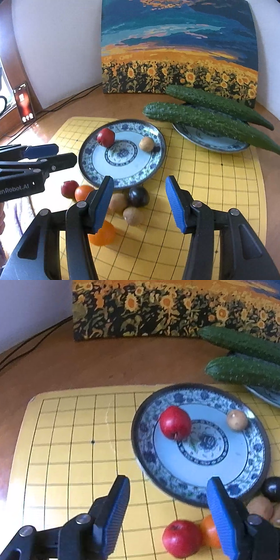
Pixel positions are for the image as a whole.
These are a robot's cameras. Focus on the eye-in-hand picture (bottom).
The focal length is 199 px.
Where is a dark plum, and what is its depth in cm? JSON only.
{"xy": [274, 489], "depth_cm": 16.0}
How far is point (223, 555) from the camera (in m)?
0.14
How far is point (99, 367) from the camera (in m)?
0.27
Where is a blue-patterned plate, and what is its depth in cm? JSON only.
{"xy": [253, 464], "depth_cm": 19.3}
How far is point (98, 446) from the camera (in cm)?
19.1
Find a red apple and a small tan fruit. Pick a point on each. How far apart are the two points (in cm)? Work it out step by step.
Red apple: at (175, 422), depth ≈ 18.2 cm
Small tan fruit: at (236, 420), depth ≈ 20.5 cm
Gap in the image plane ≈ 6.8 cm
Depth gap = 20.5 - 18.2 = 2.3 cm
Distance = sqrt(gap in the image plane^2 + depth gap^2) = sqrt(6.8^2 + 2.3^2) = 7.2 cm
